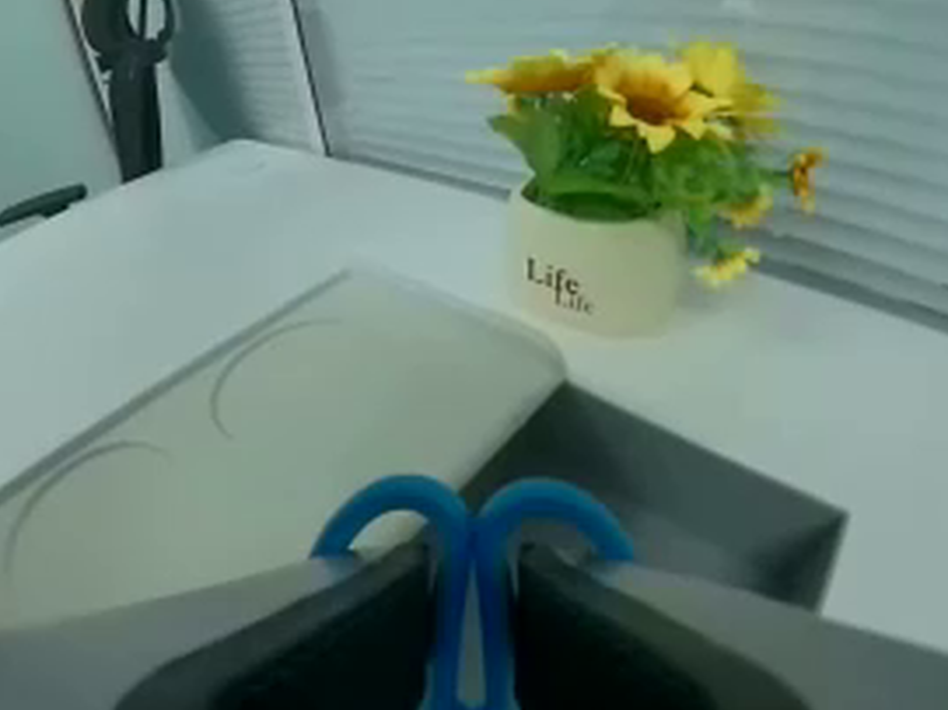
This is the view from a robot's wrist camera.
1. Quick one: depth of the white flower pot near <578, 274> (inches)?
12.1 in
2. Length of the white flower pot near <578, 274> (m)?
0.108 m
